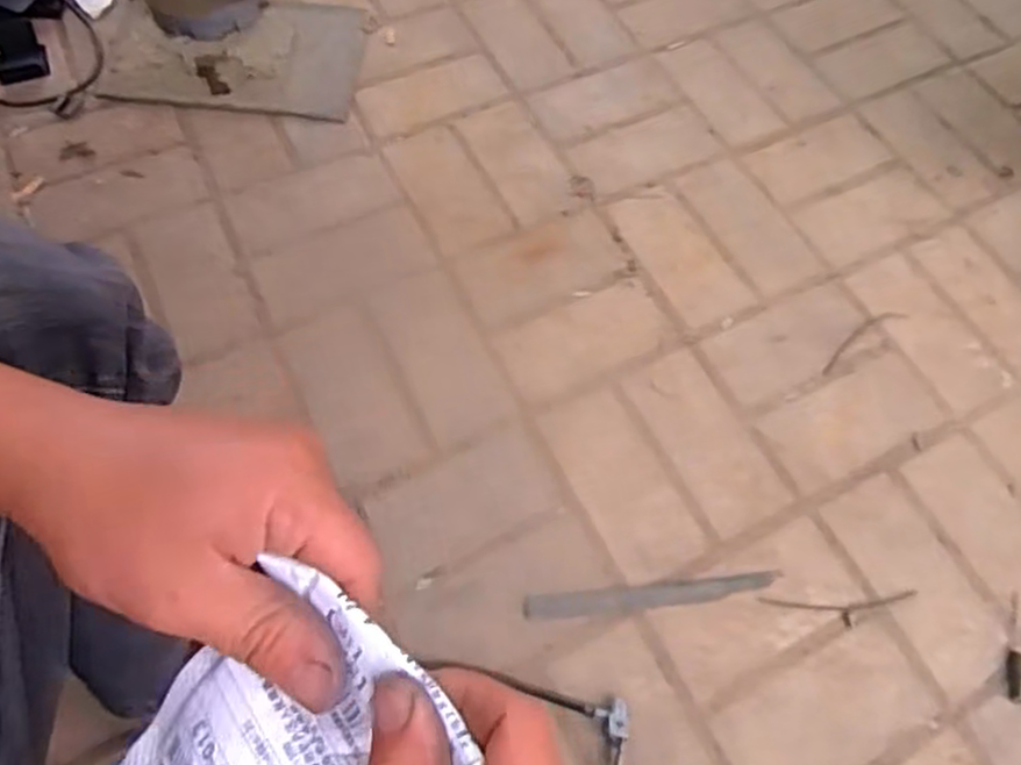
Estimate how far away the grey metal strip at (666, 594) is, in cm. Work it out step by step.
Opposite edges: (523, 612), (774, 582)
Physical size ≈ 22.5 cm
Apparent size = sqrt((774 - 523)^2 + (612 - 582)^2) = 253 px
Focal length ≈ 820 px
Distance = focal length * physical size / apparent size = 820 * 22.5 / 253 = 72.9 cm
